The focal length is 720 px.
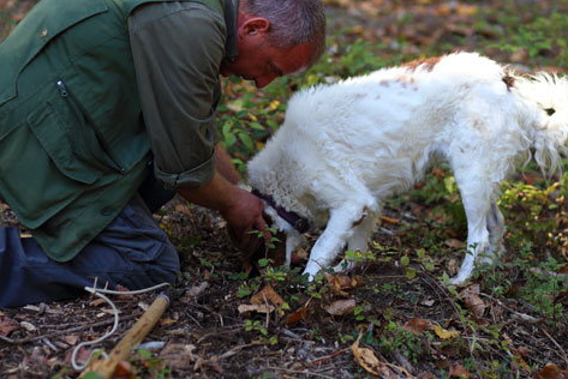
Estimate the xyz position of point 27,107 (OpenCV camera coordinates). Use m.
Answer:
(-1.27, -0.41, 3.51)

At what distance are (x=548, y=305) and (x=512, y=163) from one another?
3.60ft

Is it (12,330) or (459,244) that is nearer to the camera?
(12,330)

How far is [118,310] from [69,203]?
2.01 feet

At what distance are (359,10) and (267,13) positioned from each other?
604cm

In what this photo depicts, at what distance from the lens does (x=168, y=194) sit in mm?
4281

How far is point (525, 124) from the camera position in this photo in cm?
492

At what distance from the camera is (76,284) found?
3774 mm

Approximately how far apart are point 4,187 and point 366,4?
274 inches

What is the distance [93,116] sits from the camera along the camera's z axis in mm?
3557

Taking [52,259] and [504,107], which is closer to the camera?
[52,259]

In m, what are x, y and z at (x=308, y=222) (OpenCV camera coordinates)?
(0.16, 0.22, 4.83)

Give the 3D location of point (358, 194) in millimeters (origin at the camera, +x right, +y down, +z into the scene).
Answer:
(480, 35, 4702)

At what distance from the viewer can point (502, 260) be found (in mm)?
5098

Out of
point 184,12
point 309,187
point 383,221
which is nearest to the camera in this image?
point 184,12

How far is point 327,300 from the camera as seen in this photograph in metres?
3.89

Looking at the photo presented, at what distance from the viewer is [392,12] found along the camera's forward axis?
941 centimetres

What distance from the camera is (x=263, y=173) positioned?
193 inches

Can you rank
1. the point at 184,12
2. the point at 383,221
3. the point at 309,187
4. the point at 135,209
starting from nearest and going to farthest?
the point at 184,12, the point at 135,209, the point at 309,187, the point at 383,221

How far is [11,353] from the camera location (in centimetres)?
330

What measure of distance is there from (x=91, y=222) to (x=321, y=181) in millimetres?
1601

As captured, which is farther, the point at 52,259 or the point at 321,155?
the point at 321,155

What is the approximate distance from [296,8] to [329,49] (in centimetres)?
350
